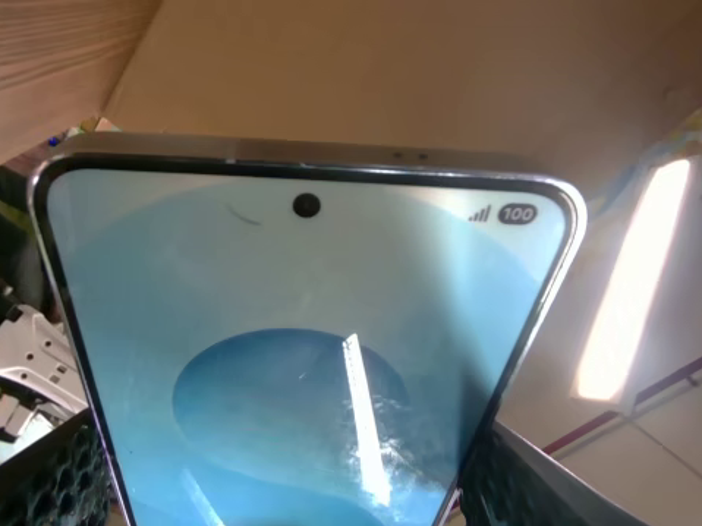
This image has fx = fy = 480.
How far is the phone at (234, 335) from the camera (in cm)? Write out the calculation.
Actual size: about 6.9 cm
Edge pixels: (68, 327), (524, 349)
Size in pixels = sqrt((524 - 68)^2 + (349 - 327)^2) = 457 px
Distance from the camera = focal length * actual size / size in pixels = 480 * 6.9 / 457 = 7.2 cm
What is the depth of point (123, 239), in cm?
6.4
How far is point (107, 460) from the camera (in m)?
0.089
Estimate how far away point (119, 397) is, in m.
0.079
